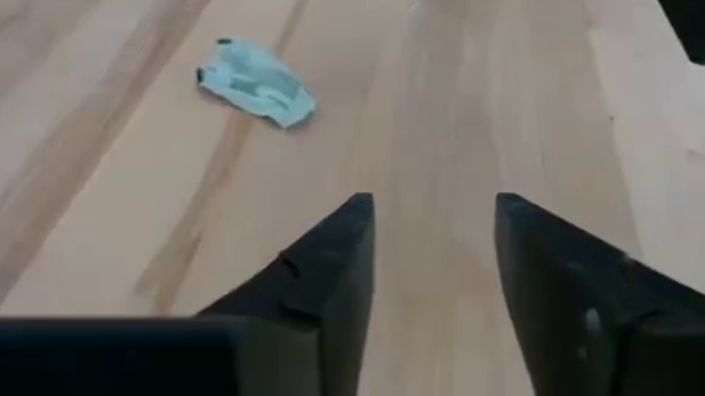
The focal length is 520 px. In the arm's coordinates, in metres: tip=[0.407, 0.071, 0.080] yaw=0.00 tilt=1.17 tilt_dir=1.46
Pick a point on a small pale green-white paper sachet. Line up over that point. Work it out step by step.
Small pale green-white paper sachet: pixel (244, 75)
Going straight down, the gripper lands at: (351, 364)
Error right in the image ≈ -0.057 m
Error up in the image ≈ 0.118 m
Image right, in the arm's axes = (cos(yaw), sin(yaw)) = (cos(0.00), sin(0.00)) = (1.000, 0.000)
Image up, in the arm's axes = (-sin(yaw), cos(yaw)) = (0.000, 1.000)
Move = error right × image right + error up × image up = -0.057 × (1.000, 0.000) + 0.118 × (0.000, 1.000) = (-0.057, 0.118) m
Goal = tip + move = (0.407, 0.071) + (-0.057, 0.118) = (0.350, 0.189) m
Length of the move = √((-0.057)² + 0.118²) = 0.131 m
Lined up before the move (within 0.02 m)? 0.131 ≥ 0.02, so no
